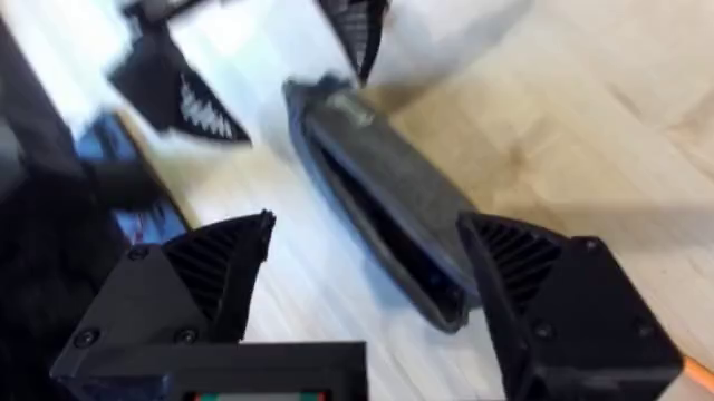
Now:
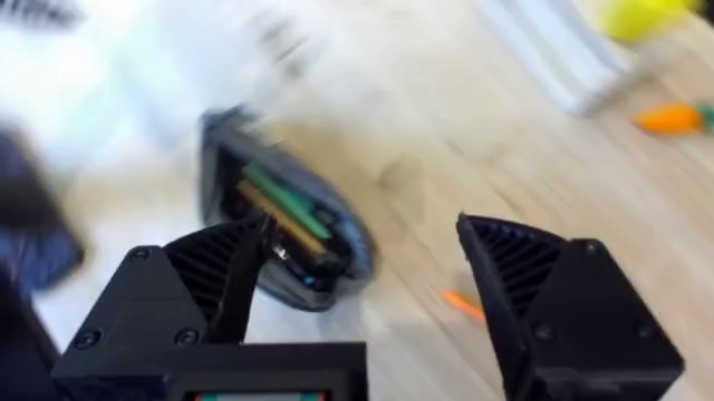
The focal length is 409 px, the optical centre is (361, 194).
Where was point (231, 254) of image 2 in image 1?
on the gripper
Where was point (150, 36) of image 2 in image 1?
out of view
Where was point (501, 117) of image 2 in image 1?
[712, 53]
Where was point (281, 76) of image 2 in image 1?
hidden
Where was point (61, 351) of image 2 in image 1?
hidden
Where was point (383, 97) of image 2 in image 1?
[518, 38]
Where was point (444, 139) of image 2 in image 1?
[611, 95]
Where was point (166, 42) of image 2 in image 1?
out of view
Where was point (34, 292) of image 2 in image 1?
hidden
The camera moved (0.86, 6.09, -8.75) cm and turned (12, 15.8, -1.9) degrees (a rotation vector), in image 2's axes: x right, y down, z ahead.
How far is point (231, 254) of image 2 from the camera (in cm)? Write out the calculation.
Same point in image 1: it moves with the camera, so can't triangulate
Estimated depth ~ 15.5 cm
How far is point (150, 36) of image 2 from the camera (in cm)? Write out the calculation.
Same point in image 1: out of view, so can't triangulate
Estimated depth ~ 51.0 cm
